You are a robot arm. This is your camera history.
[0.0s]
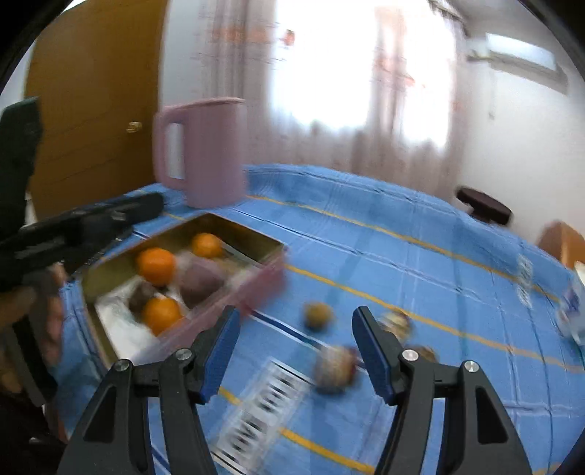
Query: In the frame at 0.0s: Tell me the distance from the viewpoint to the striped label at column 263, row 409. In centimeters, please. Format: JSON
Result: {"value_cm": 13.1}
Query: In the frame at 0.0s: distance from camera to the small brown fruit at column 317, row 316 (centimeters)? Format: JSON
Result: {"value_cm": 19.0}
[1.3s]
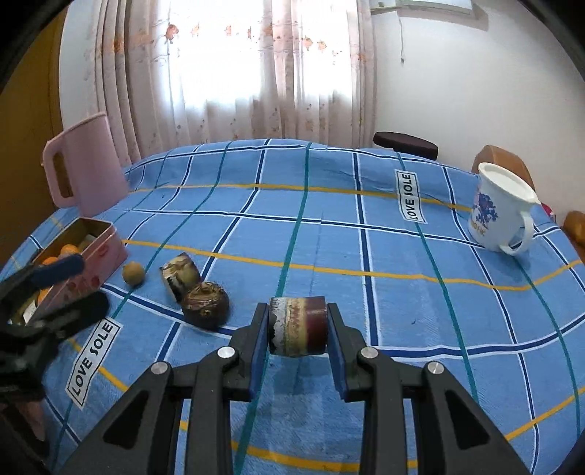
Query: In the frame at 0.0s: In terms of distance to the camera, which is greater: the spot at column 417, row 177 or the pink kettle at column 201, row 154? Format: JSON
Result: {"value": "spot at column 417, row 177"}
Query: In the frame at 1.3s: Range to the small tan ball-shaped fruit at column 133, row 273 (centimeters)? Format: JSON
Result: {"value_cm": 18.5}
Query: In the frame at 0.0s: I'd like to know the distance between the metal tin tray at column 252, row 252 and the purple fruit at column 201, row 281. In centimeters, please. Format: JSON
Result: {"value_cm": 9.4}
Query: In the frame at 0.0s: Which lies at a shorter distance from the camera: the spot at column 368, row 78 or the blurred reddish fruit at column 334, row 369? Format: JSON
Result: {"value": "blurred reddish fruit at column 334, row 369"}
